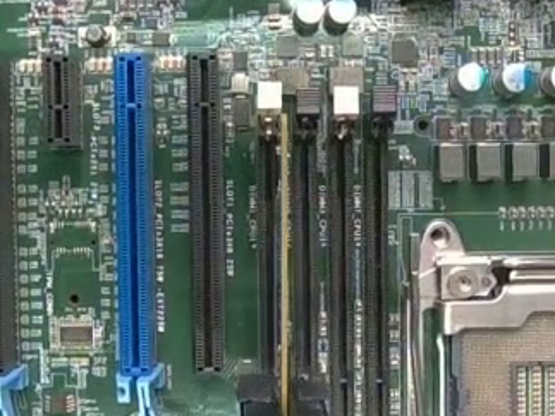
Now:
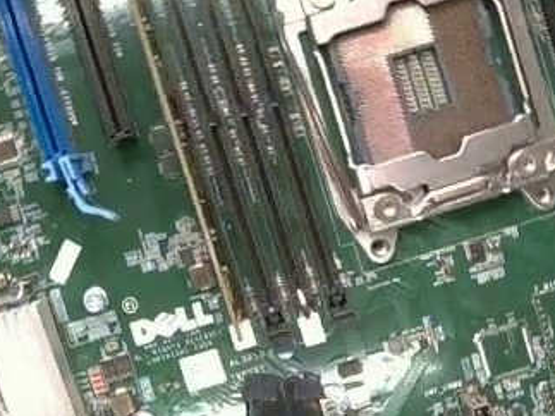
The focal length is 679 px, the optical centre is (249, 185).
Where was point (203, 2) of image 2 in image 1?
[336, 246]
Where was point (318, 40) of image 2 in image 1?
[446, 329]
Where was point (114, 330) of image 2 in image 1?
out of view
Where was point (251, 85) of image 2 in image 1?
[359, 347]
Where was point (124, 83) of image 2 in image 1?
[226, 305]
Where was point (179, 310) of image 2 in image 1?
out of view
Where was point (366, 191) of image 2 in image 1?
out of view
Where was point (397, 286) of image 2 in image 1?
out of view
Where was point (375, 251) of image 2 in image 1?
out of view
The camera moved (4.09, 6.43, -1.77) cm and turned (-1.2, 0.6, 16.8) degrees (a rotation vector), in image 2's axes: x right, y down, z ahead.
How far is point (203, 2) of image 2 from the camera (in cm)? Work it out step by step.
Same point in image 1: (336, 246)
Lens distortion: small
Corrected for the turn = (336, 246) rotated by (1.2, -0.6, -16.8) degrees = (341, 205)
Parallax in y = 205 - 2 = 203 px
Pixels from centre = 205 - 185 = 20 px
Depth = (focal length × move down - pixels from centre × move ahead) / parallax = (679 × 6.43 - 20 × (-1.77)) / 203 = (4365.97 - (-35.4)) / 203 = 4401.37 / 203 = 21.7 cm
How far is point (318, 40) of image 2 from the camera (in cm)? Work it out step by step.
Same point in image 1: (446, 329)
Lens distortion: small
Corrected for the turn = (446, 329) rotated by (1.2, -0.6, -16.8) degrees = (469, 252)
Parallax in y = 252 - 40 = 212 px
Pixels from centre = 252 - 185 = 67 px
Depth = (focal length × move down - pixels from centre × move ahead) / parallax = (679 × 6.43 - 67 × (-1.77)) / 212 = (4365.97 - (-118.59)) / 212 = 4484.56 / 212 = 21.2 cm
